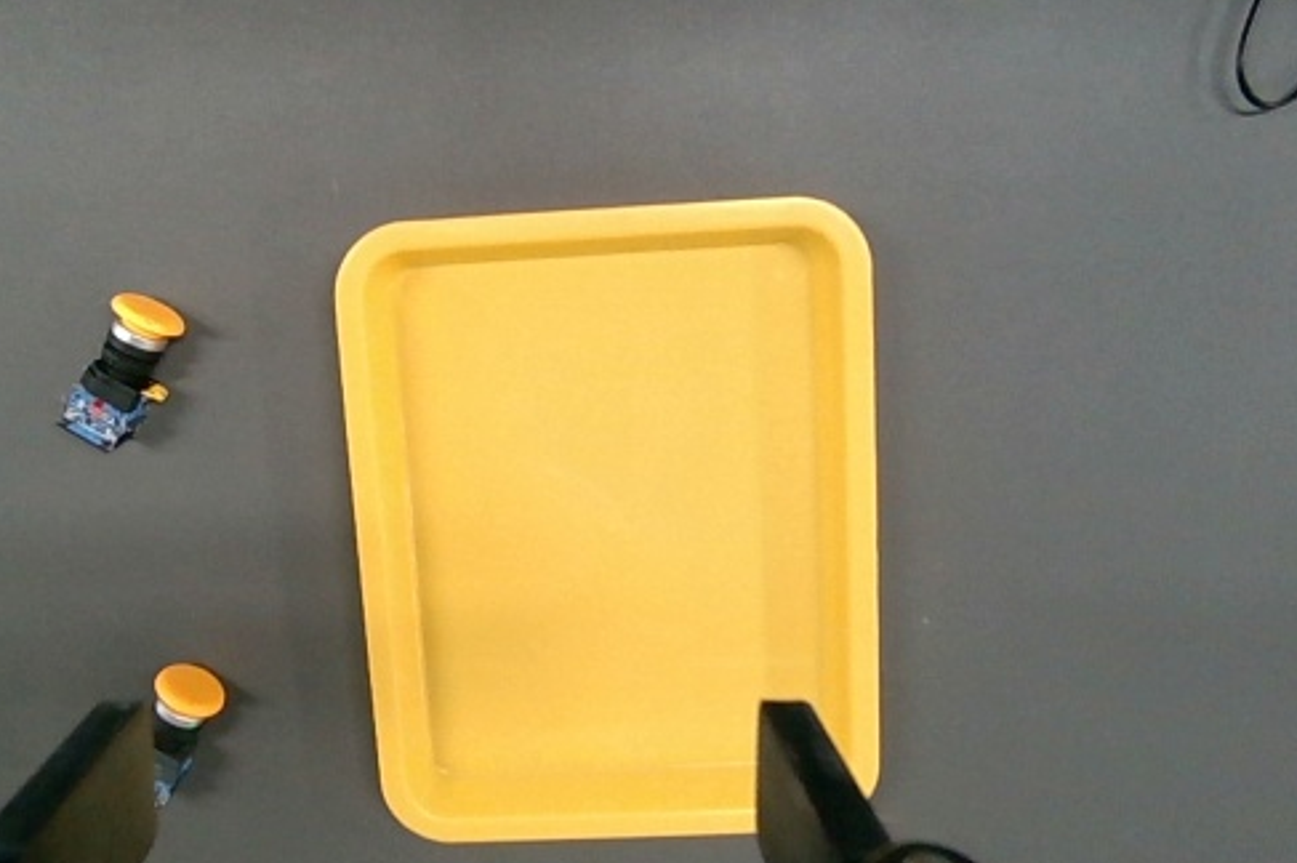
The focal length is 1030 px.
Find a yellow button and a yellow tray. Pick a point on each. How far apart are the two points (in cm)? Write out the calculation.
Yellow button: pixel (185, 688), depth ≈ 57.2 cm
Yellow tray: pixel (611, 408), depth ≈ 54.7 cm
Gap across the image ≈ 28.2 cm
Depth gap = 57.2 - 54.7 = 2.5 cm
Distance = √(gap across the image² + depth gap²) = √(28.2² + 2.5²) = 28.3 cm
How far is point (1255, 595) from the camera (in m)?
0.54
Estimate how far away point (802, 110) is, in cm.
52.1
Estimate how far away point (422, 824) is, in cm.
56.0
